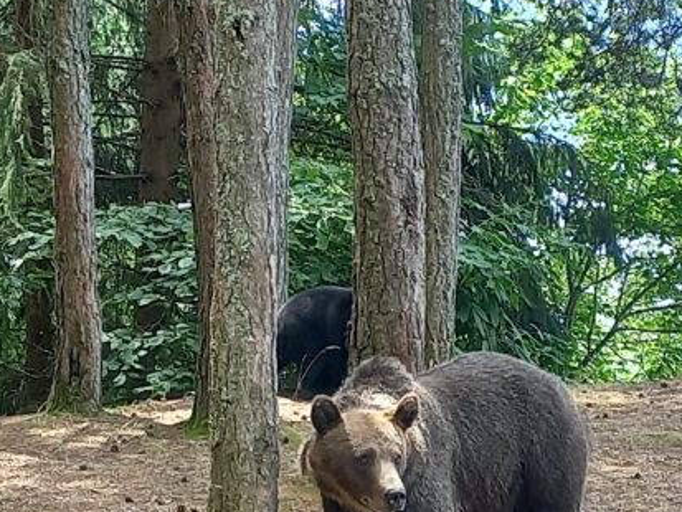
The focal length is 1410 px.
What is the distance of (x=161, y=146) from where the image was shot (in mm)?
15481

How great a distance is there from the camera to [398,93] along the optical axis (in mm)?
8558

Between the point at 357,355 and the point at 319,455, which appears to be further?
the point at 357,355

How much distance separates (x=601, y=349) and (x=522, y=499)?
1404 cm

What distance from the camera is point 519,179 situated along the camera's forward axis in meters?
16.1

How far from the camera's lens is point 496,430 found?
6511 millimetres

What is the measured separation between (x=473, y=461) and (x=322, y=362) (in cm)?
662

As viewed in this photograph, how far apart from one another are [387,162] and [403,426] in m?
2.94

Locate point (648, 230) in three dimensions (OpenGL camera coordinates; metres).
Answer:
(4.15, 0.35, -18.82)

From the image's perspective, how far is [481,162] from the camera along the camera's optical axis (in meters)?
16.0

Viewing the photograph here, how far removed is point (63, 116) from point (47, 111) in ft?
15.1

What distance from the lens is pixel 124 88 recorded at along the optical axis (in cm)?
1573

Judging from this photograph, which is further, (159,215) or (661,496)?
(159,215)

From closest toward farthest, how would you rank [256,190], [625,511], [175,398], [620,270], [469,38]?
[256,190] < [625,511] < [175,398] < [469,38] < [620,270]

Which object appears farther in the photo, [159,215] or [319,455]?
[159,215]

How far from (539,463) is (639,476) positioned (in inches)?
111

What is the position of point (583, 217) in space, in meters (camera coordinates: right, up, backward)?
(2.96, 0.48, -17.04)

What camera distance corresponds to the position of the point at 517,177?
52.6ft

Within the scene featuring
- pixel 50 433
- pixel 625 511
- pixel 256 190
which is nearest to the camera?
pixel 256 190

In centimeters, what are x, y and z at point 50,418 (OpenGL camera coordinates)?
(-217, -122, -1071)

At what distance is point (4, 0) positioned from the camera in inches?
578

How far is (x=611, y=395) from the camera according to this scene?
41.5 ft

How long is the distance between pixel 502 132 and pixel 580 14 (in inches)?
95.6
